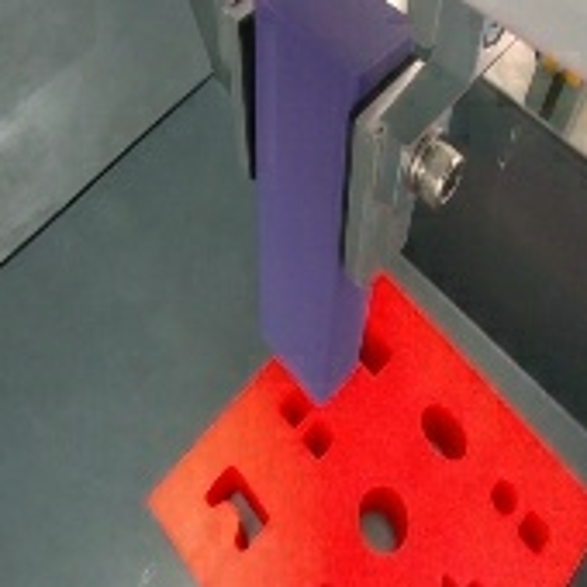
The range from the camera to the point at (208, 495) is 38 cm.
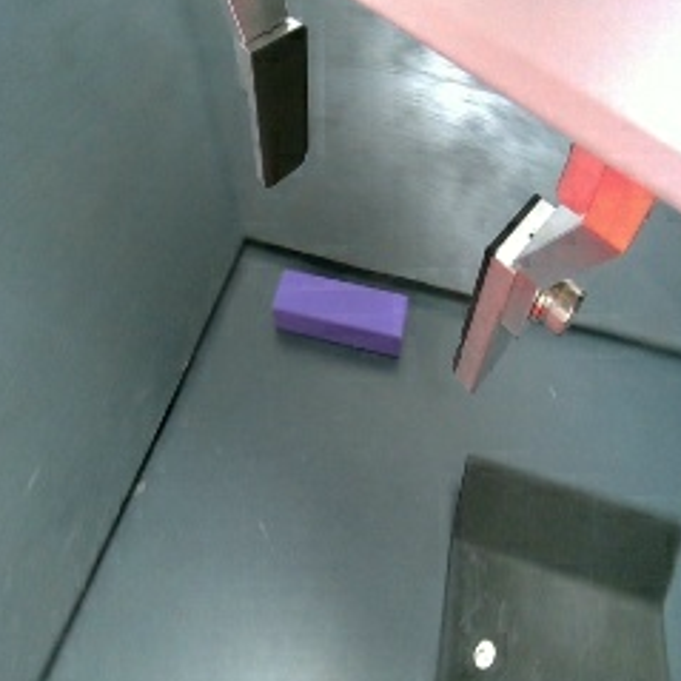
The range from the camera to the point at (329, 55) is 36 cm.
